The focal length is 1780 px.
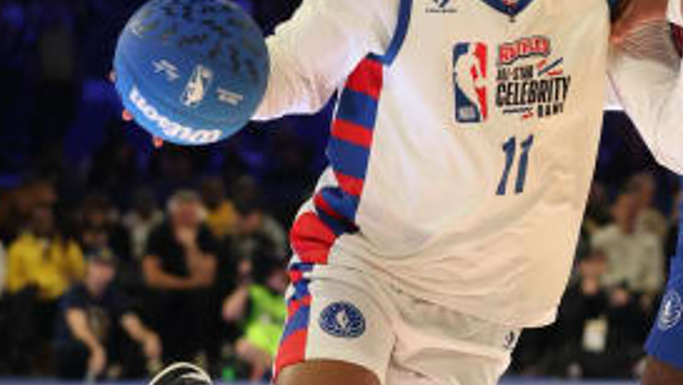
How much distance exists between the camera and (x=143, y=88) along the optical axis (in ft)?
10.9

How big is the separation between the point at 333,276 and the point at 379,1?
1.83ft

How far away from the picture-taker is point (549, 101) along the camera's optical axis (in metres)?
3.54

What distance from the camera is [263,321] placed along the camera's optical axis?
40.2ft

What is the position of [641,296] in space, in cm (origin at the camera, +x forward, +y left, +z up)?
(1313, -223, -77)

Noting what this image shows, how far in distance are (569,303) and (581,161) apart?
381 inches

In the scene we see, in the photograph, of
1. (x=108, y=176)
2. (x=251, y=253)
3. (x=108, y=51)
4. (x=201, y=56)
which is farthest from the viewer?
(x=108, y=51)

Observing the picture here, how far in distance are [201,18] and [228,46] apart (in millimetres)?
82

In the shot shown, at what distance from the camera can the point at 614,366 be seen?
13.1m

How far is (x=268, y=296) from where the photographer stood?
1229cm

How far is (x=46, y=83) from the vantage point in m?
16.9

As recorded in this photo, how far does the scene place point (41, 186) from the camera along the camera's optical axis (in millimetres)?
13689

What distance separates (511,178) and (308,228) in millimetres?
436

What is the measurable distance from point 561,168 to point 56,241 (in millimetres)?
10354

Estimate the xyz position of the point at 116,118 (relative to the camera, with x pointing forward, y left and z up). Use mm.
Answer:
(16424, 2057, 678)

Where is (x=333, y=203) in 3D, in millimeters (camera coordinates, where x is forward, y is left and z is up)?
(3627, 15, -23)

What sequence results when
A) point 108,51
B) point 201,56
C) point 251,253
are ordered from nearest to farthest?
point 201,56, point 251,253, point 108,51

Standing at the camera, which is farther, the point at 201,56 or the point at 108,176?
the point at 108,176

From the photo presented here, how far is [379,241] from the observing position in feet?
11.7

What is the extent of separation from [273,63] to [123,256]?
399 inches

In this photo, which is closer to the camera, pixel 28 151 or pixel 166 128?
pixel 166 128

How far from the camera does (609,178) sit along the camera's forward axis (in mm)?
15661

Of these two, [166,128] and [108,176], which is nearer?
[166,128]
